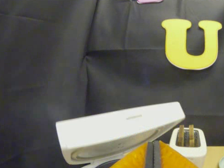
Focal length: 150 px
Q1. Range to the spot at (207,158)? I need it in centimeters.
A1. 47.0

Q2. distance from camera to the spot at (222,6)? I need it in centimeters.
A2. 58.8

Q3. What distance is the spot at (98,8) from the camera at? I need it in centimeters.
A3. 107.1

